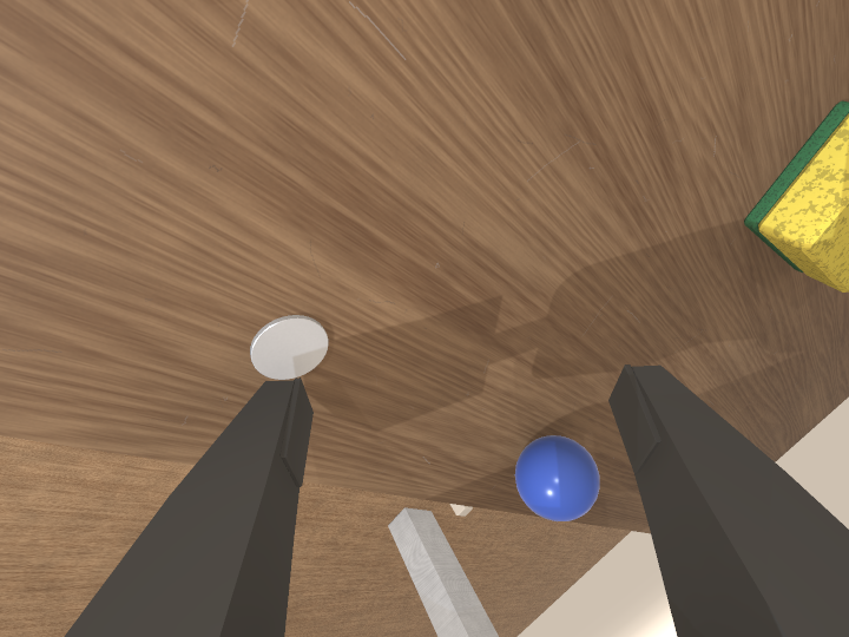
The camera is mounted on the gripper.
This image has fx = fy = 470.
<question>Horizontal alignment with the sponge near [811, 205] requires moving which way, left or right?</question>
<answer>Right</answer>
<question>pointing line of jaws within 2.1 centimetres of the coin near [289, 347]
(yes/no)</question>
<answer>No</answer>
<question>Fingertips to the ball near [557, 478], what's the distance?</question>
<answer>10.4 centimetres</answer>
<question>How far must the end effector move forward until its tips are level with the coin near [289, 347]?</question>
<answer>1.0 centimetres</answer>
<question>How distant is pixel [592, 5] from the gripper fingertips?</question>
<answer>10.6 centimetres</answer>
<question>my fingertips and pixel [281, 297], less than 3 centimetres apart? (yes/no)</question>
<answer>No</answer>
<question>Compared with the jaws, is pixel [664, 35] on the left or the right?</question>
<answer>Right</answer>
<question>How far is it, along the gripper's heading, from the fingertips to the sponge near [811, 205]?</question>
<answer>8.3 centimetres</answer>
